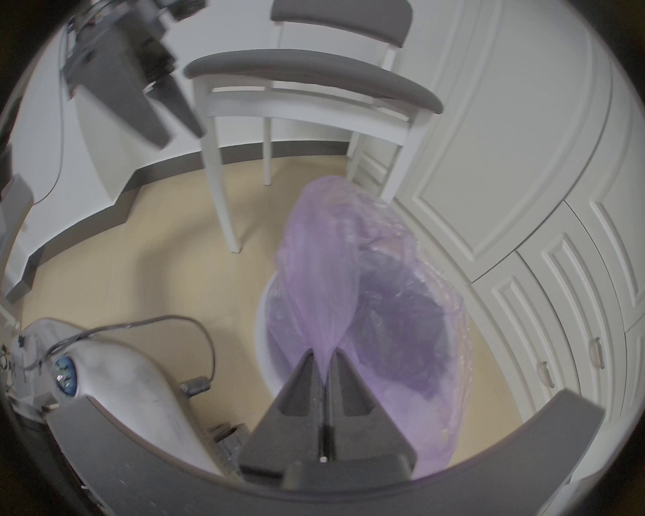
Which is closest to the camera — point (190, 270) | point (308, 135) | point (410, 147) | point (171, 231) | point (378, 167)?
point (410, 147)

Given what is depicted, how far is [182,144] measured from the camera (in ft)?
1.85

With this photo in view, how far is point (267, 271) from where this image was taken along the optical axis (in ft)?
1.49

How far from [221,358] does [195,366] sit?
67 mm

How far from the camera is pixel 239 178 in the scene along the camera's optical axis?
2.271ft

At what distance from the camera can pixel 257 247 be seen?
0.49 meters

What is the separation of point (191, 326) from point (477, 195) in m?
0.81

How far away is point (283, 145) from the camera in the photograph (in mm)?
822

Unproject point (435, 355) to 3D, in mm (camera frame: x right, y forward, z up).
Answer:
(122, 151, -104)

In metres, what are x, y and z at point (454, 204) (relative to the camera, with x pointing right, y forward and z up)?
(0.405, 0.440, 0.166)

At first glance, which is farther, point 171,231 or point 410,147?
point 171,231

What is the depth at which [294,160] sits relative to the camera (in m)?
0.87

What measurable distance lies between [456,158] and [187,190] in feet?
3.26

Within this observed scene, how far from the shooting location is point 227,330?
34.6cm

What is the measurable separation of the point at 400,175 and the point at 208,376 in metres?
0.54

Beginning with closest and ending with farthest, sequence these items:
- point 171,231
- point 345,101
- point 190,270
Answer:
point 345,101 < point 190,270 < point 171,231

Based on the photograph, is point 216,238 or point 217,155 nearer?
point 217,155

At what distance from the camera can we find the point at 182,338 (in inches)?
12.22

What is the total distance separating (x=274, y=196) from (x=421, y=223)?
56.3 centimetres

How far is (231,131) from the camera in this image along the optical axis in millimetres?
646

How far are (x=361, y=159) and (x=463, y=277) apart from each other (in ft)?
2.12

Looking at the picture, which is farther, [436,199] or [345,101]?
[436,199]

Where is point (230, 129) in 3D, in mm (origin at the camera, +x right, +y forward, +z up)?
(-428, 636, 601)
